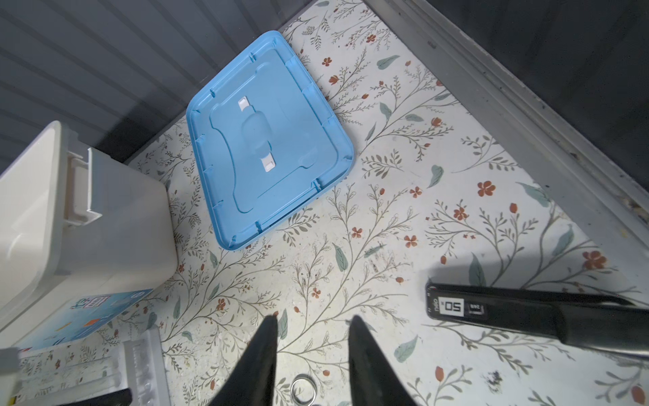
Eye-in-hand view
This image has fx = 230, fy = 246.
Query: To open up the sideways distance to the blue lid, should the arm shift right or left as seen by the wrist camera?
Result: right
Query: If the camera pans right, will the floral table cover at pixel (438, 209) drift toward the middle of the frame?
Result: yes
